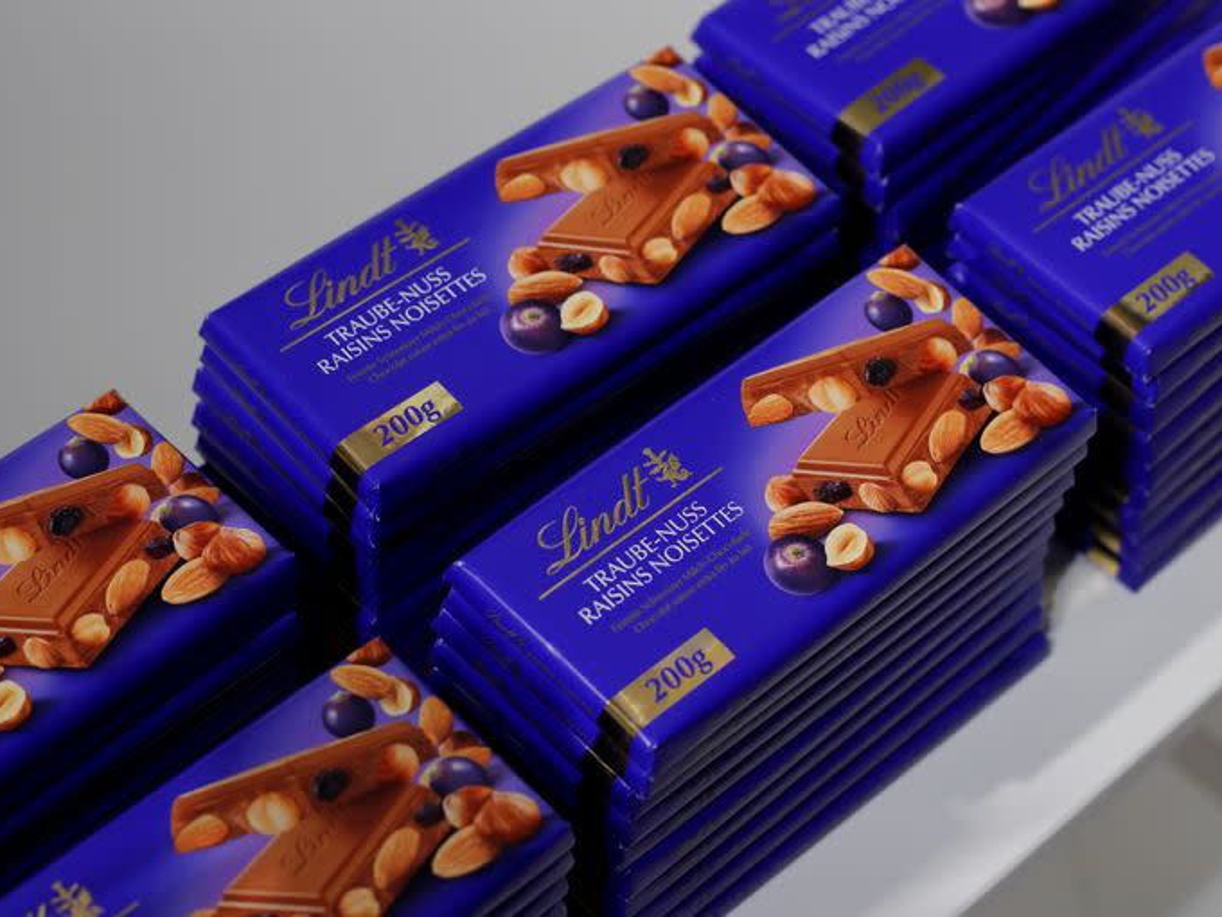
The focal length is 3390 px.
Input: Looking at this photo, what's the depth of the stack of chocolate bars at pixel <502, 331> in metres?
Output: 0.980 metres
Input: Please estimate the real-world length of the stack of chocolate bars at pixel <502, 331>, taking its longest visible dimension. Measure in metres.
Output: 0.185 metres
